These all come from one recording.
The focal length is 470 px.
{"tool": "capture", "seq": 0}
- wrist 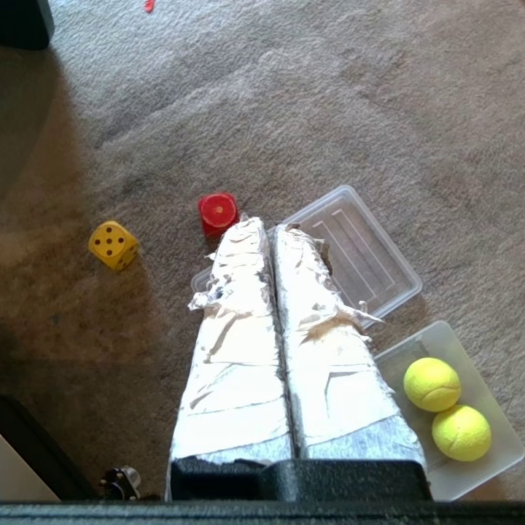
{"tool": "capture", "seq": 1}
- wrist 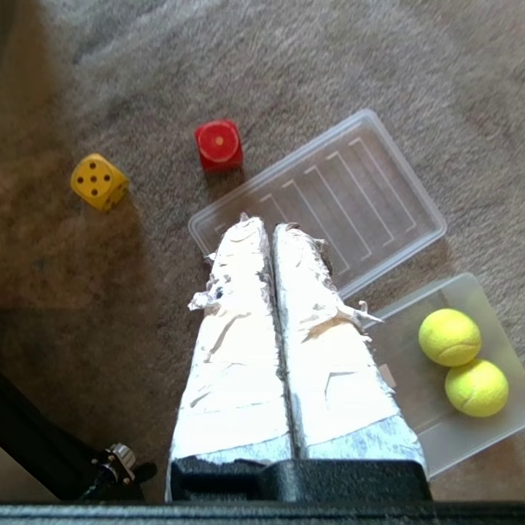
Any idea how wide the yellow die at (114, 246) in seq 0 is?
6.4 centimeters
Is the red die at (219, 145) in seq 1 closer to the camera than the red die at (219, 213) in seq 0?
yes
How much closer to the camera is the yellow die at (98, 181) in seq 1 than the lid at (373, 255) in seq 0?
11.9 centimeters
